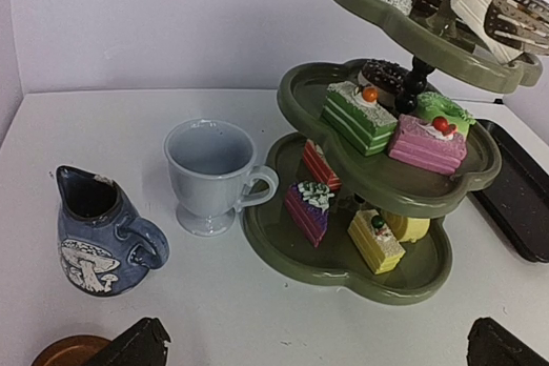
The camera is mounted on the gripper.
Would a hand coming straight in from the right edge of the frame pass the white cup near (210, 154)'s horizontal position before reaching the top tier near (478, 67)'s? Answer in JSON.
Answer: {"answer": "no"}
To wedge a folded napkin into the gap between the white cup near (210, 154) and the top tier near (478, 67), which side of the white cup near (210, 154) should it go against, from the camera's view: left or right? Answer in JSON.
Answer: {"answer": "right"}
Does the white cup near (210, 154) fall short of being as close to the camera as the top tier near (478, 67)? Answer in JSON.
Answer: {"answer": "yes"}
